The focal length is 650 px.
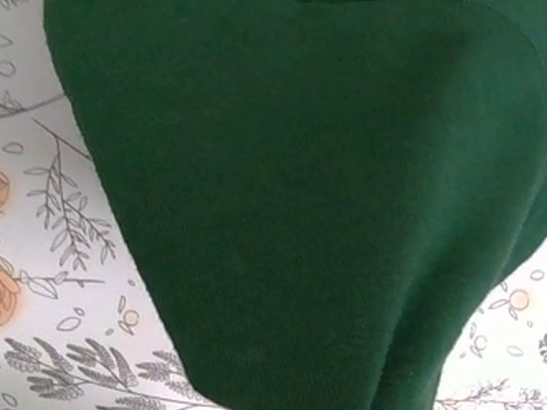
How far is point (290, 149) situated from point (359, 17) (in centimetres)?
6.3

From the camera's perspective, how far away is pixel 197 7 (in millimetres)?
255

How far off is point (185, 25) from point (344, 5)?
0.063 m

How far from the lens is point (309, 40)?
0.258 m

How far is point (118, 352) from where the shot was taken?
0.253 m

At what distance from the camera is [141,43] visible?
25.0 cm

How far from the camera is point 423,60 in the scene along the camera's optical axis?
25.8 centimetres

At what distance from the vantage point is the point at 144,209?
231mm

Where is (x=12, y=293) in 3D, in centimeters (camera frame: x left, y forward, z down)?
(10.0, 25.0, 3.4)

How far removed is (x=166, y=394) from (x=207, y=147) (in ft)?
0.323

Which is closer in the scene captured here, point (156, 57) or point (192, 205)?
point (192, 205)

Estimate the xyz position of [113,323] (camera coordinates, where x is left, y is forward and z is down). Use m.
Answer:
(0.063, 0.254, 0.047)

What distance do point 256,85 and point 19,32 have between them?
0.306ft

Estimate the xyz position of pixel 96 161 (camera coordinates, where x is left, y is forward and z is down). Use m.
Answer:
(0.065, 0.244, -0.016)

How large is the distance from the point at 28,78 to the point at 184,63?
6.1 centimetres

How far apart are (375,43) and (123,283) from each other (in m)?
0.138

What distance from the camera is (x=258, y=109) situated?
0.249 metres

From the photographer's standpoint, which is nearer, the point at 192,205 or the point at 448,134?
the point at 192,205

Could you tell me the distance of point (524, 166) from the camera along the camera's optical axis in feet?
0.856

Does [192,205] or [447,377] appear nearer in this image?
[192,205]

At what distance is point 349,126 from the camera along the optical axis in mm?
250
